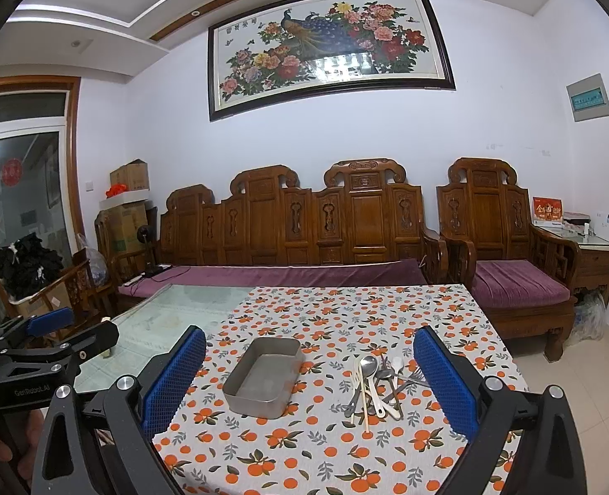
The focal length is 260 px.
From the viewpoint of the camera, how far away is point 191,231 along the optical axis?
77.14 inches

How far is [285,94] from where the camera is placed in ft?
5.178

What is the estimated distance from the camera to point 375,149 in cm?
152.1

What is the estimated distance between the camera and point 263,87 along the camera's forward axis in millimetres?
1599

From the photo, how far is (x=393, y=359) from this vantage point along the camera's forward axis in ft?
1.680

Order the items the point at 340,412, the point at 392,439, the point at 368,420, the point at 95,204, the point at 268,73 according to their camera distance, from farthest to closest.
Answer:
the point at 95,204 > the point at 268,73 > the point at 340,412 > the point at 368,420 > the point at 392,439

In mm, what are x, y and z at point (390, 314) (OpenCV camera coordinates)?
(262, 203, 733)

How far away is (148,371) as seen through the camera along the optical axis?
0.076 meters

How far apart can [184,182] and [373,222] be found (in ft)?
5.152

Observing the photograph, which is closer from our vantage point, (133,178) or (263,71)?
(263,71)

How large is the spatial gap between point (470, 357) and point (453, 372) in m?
0.557

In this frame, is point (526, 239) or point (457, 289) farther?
point (526, 239)

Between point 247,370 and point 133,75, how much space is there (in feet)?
10.254

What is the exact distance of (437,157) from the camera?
1.413 m

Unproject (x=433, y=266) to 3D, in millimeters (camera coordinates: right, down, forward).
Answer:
(598, 84, 1080)

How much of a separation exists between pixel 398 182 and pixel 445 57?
40.16 inches

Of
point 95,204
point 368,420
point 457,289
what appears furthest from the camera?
point 95,204

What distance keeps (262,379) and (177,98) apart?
234.0 centimetres

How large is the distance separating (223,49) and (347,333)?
2235mm

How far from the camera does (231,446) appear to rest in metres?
0.336

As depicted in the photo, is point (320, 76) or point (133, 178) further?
point (133, 178)

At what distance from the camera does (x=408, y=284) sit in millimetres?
1183

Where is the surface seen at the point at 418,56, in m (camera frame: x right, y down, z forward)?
(0.754, -1.305, 1.246)
